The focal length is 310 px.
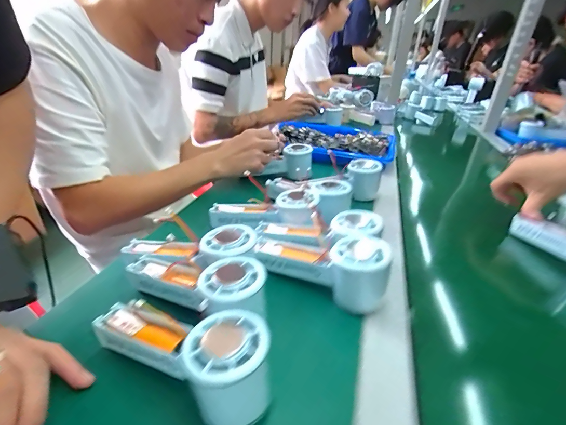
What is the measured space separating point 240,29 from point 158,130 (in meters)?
0.60

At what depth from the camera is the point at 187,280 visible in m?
0.30

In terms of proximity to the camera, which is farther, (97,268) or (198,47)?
(198,47)

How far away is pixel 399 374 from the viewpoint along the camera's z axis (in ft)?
0.82

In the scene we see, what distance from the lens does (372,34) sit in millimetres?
2151

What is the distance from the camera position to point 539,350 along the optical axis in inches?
25.72

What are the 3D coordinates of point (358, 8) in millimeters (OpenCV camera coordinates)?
(396, -1072, 1605)

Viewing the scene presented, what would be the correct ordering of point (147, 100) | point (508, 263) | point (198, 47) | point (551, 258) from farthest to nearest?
point (198, 47)
point (147, 100)
point (508, 263)
point (551, 258)

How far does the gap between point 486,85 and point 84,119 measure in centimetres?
168.5

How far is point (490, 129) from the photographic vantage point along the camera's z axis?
3.999 feet

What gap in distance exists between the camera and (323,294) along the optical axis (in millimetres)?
326

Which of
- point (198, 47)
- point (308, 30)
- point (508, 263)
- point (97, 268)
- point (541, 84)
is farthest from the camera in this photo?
point (308, 30)

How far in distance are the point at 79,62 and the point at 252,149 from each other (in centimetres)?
28.0

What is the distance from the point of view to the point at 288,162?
1.988 feet

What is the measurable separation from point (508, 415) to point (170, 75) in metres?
1.13

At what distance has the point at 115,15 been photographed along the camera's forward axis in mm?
501

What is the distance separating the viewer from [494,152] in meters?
0.95

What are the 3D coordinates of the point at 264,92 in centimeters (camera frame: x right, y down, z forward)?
(-7.0, -45.4, 115.9)

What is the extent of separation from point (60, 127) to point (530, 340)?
3.155ft

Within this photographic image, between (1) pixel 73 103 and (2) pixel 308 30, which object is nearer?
(1) pixel 73 103

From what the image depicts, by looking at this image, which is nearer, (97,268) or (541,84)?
(97,268)

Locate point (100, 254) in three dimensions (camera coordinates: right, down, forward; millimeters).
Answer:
(-374, 86, 626)
